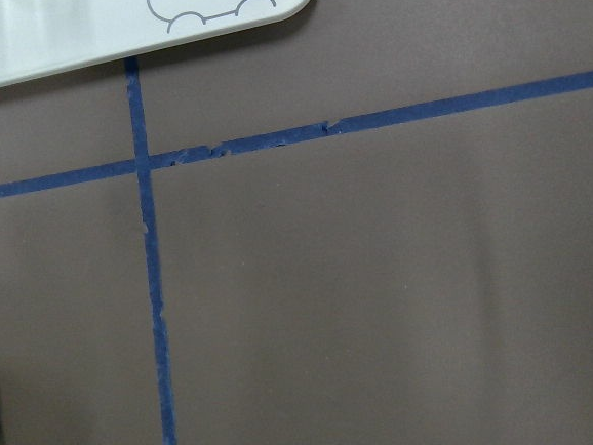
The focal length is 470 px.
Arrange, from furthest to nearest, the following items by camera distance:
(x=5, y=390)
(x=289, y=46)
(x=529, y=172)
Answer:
(x=5, y=390) > (x=289, y=46) > (x=529, y=172)

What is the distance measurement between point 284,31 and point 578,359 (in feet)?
0.887

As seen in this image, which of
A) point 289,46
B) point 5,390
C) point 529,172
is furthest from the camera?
point 5,390

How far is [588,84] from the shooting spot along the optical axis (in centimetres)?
27.9

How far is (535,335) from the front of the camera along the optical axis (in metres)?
0.278

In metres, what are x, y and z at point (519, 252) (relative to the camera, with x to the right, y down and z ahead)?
(0.132, 0.018, 0.282)

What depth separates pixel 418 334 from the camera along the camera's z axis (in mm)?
290

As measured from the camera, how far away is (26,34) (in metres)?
0.351

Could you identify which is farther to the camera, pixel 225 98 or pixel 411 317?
pixel 225 98

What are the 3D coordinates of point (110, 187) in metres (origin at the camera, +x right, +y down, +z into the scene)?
(-0.131, -0.025, 0.334)

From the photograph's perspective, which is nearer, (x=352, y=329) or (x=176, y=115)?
(x=352, y=329)

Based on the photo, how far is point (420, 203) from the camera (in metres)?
0.294

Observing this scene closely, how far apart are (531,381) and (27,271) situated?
343mm

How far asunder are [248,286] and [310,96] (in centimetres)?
13.1

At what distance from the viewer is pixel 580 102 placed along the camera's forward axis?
0.917 feet

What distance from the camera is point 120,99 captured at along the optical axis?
33.5 cm

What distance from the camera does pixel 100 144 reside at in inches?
13.26

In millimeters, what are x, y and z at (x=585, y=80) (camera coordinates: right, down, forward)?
(171, -84, 279)

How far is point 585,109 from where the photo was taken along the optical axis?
279 mm

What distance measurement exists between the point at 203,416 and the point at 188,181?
15.6cm

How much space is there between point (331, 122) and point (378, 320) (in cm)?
12.9

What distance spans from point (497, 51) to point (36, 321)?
0.359 metres

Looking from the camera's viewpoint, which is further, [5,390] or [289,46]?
[5,390]
